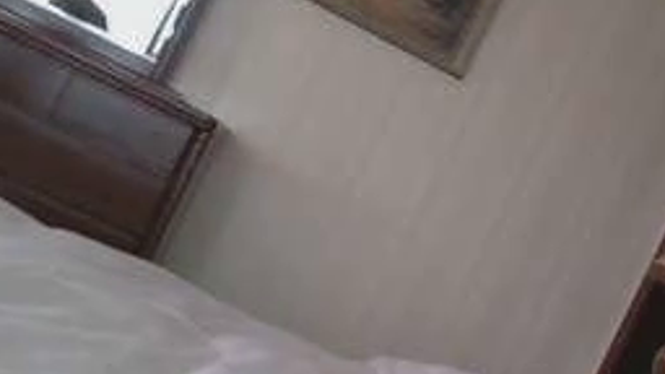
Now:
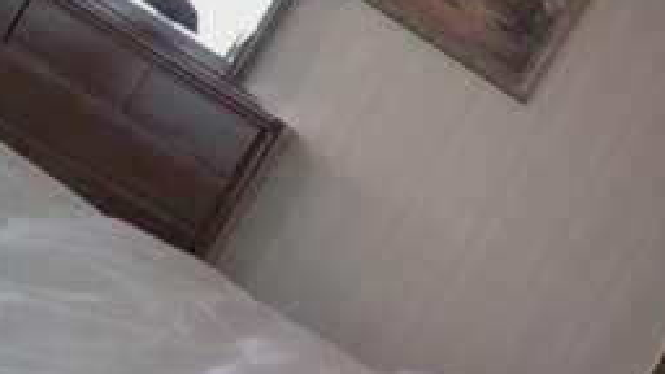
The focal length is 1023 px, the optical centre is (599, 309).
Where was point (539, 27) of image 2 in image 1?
[467, 0]
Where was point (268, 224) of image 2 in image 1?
[210, 225]
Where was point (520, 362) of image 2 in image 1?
[481, 340]
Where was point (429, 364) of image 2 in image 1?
[390, 352]
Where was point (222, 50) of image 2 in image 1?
[140, 50]
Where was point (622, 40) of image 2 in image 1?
[552, 6]
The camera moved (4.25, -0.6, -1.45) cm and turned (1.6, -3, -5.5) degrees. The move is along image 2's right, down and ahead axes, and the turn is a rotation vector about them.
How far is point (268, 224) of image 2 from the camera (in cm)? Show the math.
In image 1: (210, 225)
Lens distortion: small
Corrected for the turn = (210, 225) rotated by (-1.6, 3, 5.5) degrees = (279, 221)
Parallax in x = 279 - 268 = 11 px
Pixels from centre = 279 - 599 = -320 px
Depth = (focal length × move right - pixels from centre × move ahead) / parallax = (1023 × 4.25 - (-320) × (-1.45)) / 11 = (4347.75 - 464) / 11 = 3883.75 / 11 = 353.1 cm
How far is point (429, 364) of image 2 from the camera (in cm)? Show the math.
In image 1: (390, 352)
Lens distortion: small
Corrected for the turn = (390, 352) rotated by (-1.6, 3, 5.5) degrees = (440, 363)
Parallax in x = 440 - 429 = 11 px
Pixels from centre = 440 - 599 = -159 px
Depth = (focal length × move right - pixels from centre × move ahead) / parallax = (1023 × 4.25 - (-159) × (-1.45)) / 11 = (4347.75 - 230.55) / 11 = 4117.2 / 11 = 374.3 cm
